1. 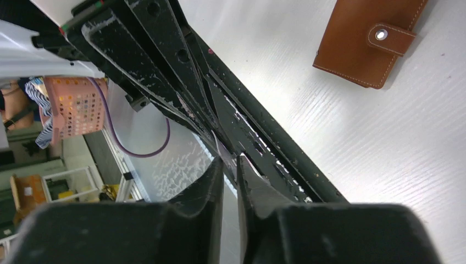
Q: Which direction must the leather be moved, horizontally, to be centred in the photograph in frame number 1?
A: left
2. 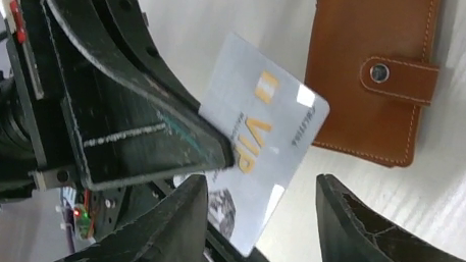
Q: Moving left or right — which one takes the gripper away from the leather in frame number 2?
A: left
